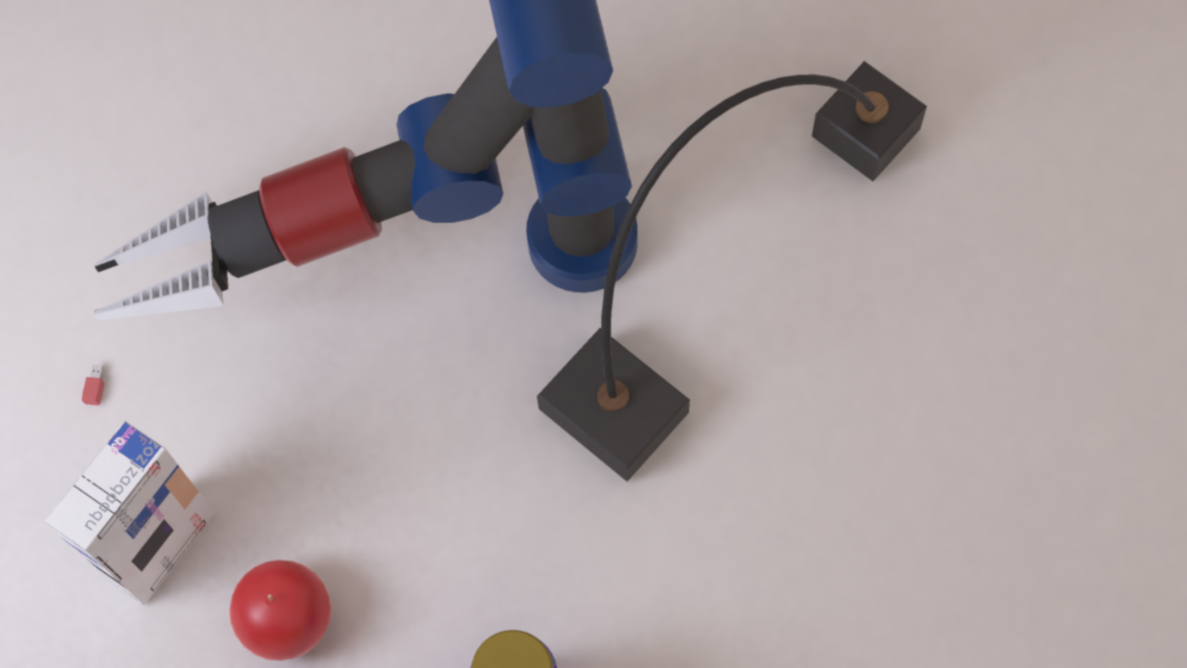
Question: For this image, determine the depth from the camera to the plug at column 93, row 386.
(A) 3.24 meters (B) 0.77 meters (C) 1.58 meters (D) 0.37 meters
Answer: C

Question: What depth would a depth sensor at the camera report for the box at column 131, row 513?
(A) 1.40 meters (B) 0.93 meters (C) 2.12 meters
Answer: A

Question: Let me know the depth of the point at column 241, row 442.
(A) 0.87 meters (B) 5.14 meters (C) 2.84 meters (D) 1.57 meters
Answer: D

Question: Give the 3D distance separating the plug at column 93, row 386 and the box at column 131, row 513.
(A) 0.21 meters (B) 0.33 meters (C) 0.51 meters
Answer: A

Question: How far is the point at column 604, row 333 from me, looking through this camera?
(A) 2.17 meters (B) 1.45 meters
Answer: B

